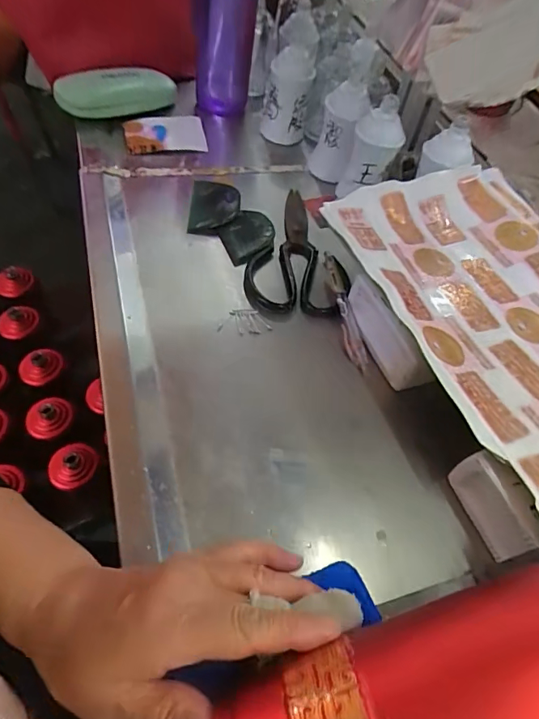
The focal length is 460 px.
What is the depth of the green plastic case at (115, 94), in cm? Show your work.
Edge pixels: (54, 99), (176, 87)
Real size ≈ 15.2 cm
Size in the image = √((176 − 54)² + (99 − 87)²) = 123 px
Distance = focal length × real size / size in the image = 460 × 15.2 / 123 = 56.8 cm
